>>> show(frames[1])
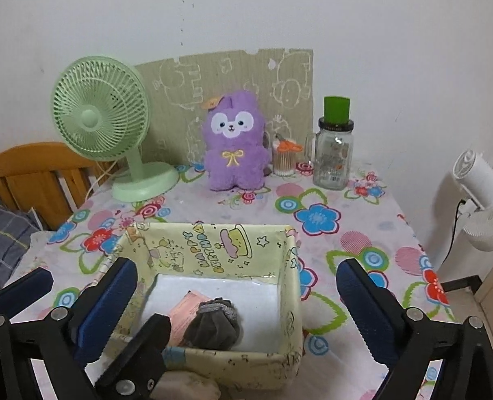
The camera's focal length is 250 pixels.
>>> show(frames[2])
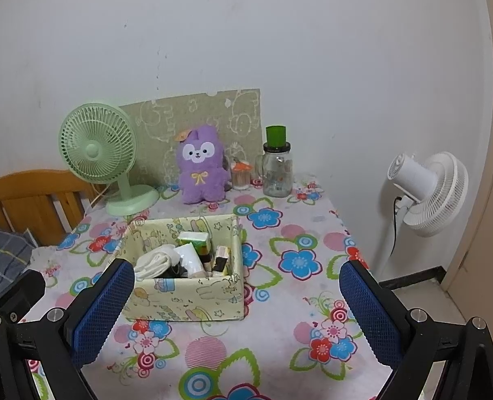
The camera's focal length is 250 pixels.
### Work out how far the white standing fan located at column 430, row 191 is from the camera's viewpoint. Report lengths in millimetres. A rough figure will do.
628 millimetres.

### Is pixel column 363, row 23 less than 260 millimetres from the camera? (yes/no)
No.

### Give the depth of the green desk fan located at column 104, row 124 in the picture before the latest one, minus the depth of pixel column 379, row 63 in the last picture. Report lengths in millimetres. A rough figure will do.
-259 millimetres.

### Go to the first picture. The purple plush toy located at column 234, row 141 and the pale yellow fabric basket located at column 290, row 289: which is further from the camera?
The purple plush toy.

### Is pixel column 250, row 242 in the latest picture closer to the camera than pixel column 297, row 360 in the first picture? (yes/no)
No.

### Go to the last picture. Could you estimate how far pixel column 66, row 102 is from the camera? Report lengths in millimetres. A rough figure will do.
651 millimetres.

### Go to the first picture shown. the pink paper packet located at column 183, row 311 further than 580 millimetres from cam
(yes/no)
No.

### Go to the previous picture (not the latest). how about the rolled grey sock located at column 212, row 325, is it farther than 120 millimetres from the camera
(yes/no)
Yes.

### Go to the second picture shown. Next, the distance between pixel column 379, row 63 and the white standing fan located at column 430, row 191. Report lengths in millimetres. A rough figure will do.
439 millimetres.

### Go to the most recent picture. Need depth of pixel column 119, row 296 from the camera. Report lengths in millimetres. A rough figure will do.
93 millimetres.

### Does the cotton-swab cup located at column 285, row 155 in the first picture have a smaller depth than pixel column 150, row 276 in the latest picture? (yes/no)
No.

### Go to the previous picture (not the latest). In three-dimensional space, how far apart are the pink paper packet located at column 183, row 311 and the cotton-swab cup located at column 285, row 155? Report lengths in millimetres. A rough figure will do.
393 millimetres.

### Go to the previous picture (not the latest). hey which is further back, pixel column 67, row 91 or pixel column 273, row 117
Pixel column 273, row 117.

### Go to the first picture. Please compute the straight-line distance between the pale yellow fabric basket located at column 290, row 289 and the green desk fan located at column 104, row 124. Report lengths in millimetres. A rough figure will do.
405 millimetres.

